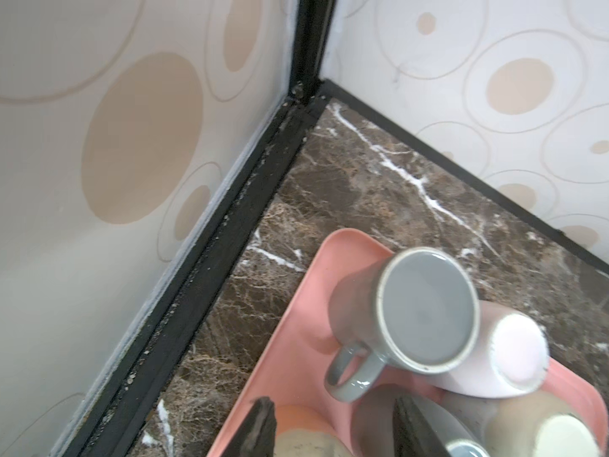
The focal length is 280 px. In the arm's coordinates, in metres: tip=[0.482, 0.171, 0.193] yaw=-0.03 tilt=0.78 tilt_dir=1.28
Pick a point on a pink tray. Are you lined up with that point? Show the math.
Pink tray: at (302, 347)
Spot straight below the gripper: (282, 370)
Gap right in the image ≈ 0.017 m
Gap up in the image ≈ 0.019 m
Image right, in the arm's axes = (cos(yaw), sin(yaw)) = (cos(-0.03), sin(-0.03)) = (1.000, -0.030)
Image up, in the arm's axes = (-sin(yaw), cos(yaw)) = (0.030, 1.000)
Move = gap right * image right + gap up * image up = 0.017 * (1.000, -0.030) + 0.019 * (0.030, 1.000) = (0.018, 0.018) m
Goal = tip + move = (0.482, 0.171) + (0.018, 0.018) = (0.500, 0.189) m
Distance to move = sqrt(0.018^2 + 0.018^2) = 0.025 m
Lined up (within 0.02 m)? 0.025 >= 0.02, so no
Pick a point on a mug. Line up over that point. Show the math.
Mug: at (403, 306)
Spot straight below the gripper: (282, 370)
Gap right in the image ≈ 0.064 m
Gap up in the image ≈ 0.042 m
Image right, in the arm's axes = (cos(yaw), sin(yaw)) = (cos(-0.03), sin(-0.03)) = (1.000, -0.030)
Image up, in the arm's axes = (-sin(yaw), cos(yaw)) = (0.030, 1.000)
Move = gap right * image right + gap up * image up = 0.064 * (1.000, -0.030) + 0.042 * (0.030, 1.000) = (0.065, 0.040) m
Goal = tip + move = (0.482, 0.171) + (0.065, 0.040) = (0.547, 0.211) m
Distance to move = sqrt(0.065^2 + 0.040^2) = 0.076 m
Lined up already (within 0.02 m)? 0.076 >= 0.02, so no
